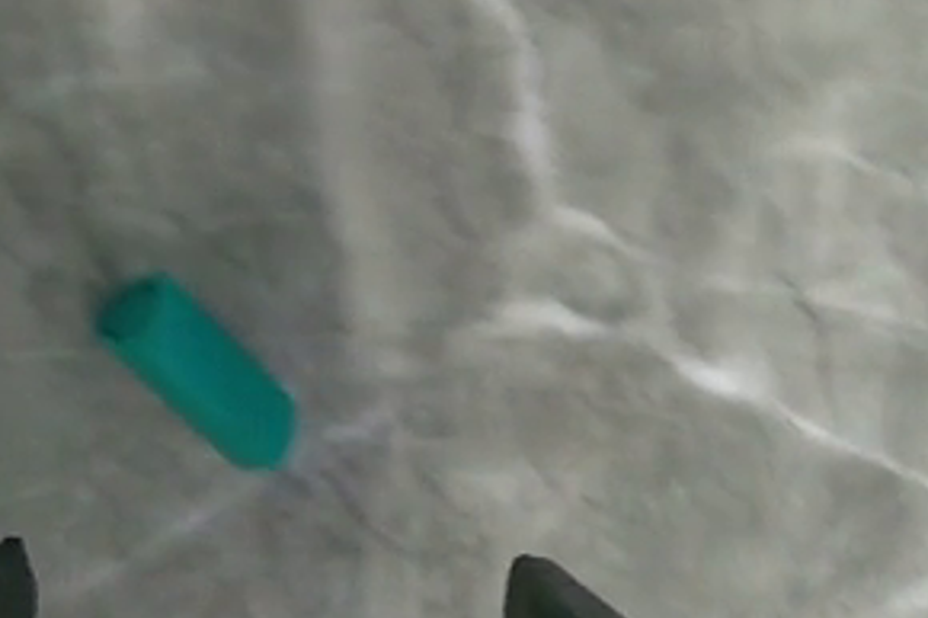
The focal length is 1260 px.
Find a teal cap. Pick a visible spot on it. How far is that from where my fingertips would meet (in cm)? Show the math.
Where the fingertips would meet: pixel (265, 577), depth ≈ 14.9 cm
Teal cap: pixel (196, 373), depth ≈ 16.5 cm
Forward = object depth - fingertip depth = 16.5 - 14.9 = 1.6 cm
Right of the fingertips ≈ -1.0 cm
Down from the fingertips ≈ -2.5 cm
Straight-line distance = sqrt(forward^2 + right^2 + down^2) = sqrt(1.6^2 + (-1.0)^2 + (-2.5)^2) = 3.1 cm
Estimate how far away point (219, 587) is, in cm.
19.7
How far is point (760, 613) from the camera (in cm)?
25.8
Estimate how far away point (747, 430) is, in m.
0.225
